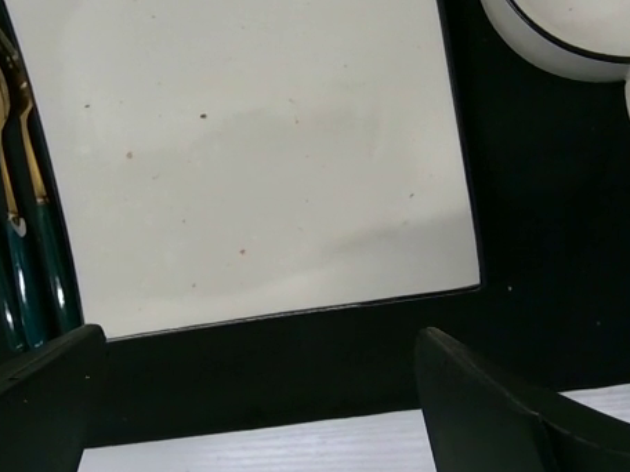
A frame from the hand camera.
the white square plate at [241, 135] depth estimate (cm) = 26.9
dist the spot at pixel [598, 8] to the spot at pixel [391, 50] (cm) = 8.2
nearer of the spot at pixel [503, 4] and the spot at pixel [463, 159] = spot at pixel [503, 4]
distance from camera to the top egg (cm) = not in frame
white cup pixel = [598, 13]
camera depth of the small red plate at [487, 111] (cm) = no small red plate visible
